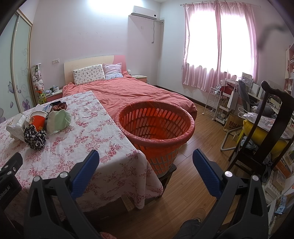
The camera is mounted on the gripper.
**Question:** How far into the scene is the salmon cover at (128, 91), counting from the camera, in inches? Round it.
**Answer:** Approximately 60 in.

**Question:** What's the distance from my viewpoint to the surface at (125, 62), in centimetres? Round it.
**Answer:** Looks like 255 cm.

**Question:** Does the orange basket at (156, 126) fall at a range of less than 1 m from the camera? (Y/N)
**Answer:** Y.

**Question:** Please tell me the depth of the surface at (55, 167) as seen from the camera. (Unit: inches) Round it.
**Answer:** Close to 7 in.

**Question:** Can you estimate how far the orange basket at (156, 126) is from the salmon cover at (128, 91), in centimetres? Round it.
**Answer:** I'd say 109 cm.

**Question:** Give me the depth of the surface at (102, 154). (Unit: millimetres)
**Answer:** 220 mm.

